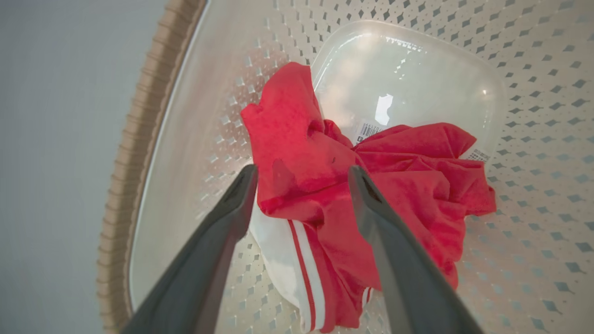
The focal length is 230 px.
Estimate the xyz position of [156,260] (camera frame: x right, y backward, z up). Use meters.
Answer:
(-0.071, -0.113, -0.051)

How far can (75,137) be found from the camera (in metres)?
0.277

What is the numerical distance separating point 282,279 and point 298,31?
19.4cm

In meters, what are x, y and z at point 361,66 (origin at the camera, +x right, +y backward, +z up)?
(0.063, -0.222, 0.092)

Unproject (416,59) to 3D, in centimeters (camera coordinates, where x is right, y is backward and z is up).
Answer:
(11.3, -21.3, 9.5)

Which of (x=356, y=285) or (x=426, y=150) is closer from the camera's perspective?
(x=356, y=285)

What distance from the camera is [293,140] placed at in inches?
5.50

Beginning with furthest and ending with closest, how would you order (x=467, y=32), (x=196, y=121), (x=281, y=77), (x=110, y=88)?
(x=110, y=88)
(x=467, y=32)
(x=281, y=77)
(x=196, y=121)

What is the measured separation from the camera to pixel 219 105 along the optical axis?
0.123 meters

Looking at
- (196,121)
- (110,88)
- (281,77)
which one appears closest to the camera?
(196,121)

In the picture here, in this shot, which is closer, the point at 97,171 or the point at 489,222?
the point at 489,222

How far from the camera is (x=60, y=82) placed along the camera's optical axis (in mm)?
278

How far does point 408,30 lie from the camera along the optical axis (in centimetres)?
20.0

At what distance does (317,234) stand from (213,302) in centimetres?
11.9

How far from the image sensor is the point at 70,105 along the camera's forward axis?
27.7cm

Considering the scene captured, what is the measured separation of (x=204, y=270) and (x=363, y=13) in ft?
0.727

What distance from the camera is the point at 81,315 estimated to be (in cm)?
29.1

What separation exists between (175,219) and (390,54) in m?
0.227

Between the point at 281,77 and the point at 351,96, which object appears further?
the point at 351,96

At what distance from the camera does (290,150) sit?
14.1 cm

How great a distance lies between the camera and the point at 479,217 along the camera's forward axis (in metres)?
0.195

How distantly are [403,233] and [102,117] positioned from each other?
346mm

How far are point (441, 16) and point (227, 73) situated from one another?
17.2 centimetres
